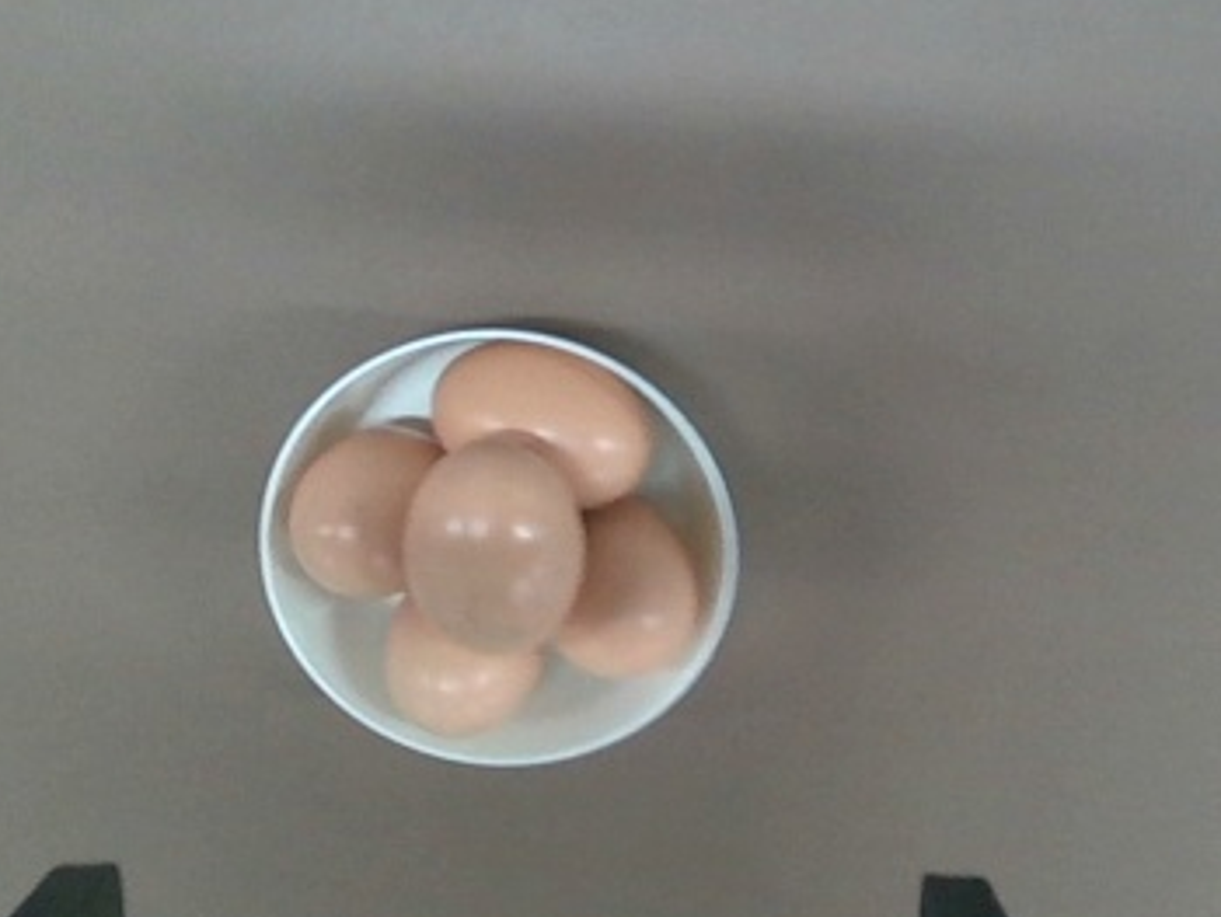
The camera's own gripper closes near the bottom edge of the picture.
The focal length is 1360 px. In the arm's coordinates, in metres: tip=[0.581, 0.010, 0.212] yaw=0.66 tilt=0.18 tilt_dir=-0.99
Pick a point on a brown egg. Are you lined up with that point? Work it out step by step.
Brown egg: at (549, 395)
Where the gripper would land: (581, 455)
Error right in the image ≈ -0.007 m
Error up in the image ≈ 0.016 m
Image right, in the arm's axes = (cos(yaw), sin(yaw)) = (cos(0.66), sin(0.66)) = (0.790, 0.613)
Image up, in the arm's axes = (-sin(yaw), cos(yaw)) = (-0.613, 0.790)
Move = error right × image right + error up × image up = -0.007 × (0.790, 0.613) + 0.016 × (-0.613, 0.790) = (-0.015, 0.008) m
New position = tip + move = (0.581, 0.010) + (-0.015, 0.008) = (0.566, 0.018) m
Distance to move = √((-0.015)² + 0.008²) = 0.017 m
Lined up (within 0.02 m)? 0.017 < 0.02, so yes
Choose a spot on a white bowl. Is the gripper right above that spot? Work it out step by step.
White bowl: at (340, 636)
Where the gripper would land: (581, 455)
Error right in the image ≈ -0.065 m
Error up in the image ≈ -0.052 m
Image right, in the arm's axes = (cos(yaw), sin(yaw)) = (cos(0.66), sin(0.66)) = (0.790, 0.613)
Image up, in the arm's axes = (-sin(yaw), cos(yaw)) = (-0.613, 0.790)
Move = error right × image right + error up × image up = -0.065 × (0.790, 0.613) + (-0.052) × (-0.613, 0.790) = (-0.019, -0.081) m
New position = tip + move = (0.581, 0.010) + (-0.019, -0.081) = (0.562, -0.071) m
Distance to move = √((-0.019)² + (-0.081)²) = 0.083 m
Lined up (within 0.02 m)? 0.083 ≥ 0.02, so no
